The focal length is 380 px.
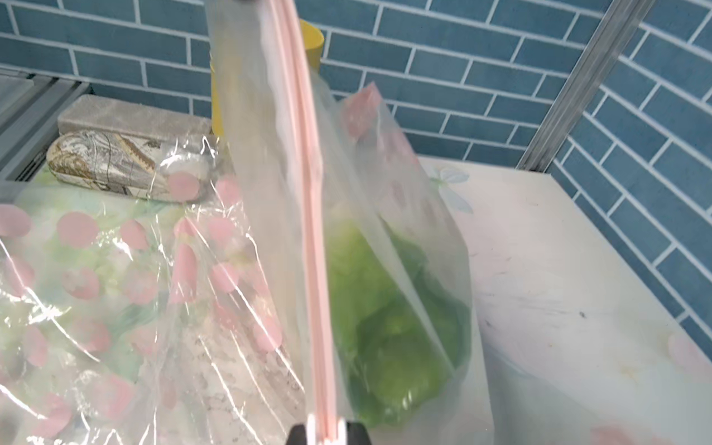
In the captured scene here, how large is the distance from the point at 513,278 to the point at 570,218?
0.179m

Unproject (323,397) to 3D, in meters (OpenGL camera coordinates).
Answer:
(-0.008, -0.037, -0.086)

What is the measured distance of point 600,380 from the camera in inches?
14.91

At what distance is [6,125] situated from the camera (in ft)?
1.307

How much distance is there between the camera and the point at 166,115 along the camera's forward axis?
17.47 inches

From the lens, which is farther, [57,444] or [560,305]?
[560,305]

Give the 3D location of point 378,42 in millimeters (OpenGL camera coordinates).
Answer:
(28, 237, -540)

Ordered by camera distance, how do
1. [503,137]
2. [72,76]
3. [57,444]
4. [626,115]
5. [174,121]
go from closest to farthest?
[57,444]
[174,121]
[72,76]
[626,115]
[503,137]

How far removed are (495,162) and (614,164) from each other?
17.4cm

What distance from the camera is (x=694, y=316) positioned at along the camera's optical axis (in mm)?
461

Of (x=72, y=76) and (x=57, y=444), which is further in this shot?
(x=72, y=76)

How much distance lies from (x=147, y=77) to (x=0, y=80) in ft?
0.594

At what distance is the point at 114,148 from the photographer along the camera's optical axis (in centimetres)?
37.0

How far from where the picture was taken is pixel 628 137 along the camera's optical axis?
0.555 metres

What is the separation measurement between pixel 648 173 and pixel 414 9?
36.1cm

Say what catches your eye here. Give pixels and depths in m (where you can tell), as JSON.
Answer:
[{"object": "clear zip-top bag", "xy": [409, 203]}, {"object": "patterned case", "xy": [102, 161], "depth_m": 0.358}, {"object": "pink zip strip", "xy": [308, 170]}]

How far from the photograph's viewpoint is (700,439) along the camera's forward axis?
1.189 feet

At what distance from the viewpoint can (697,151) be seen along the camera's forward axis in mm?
475
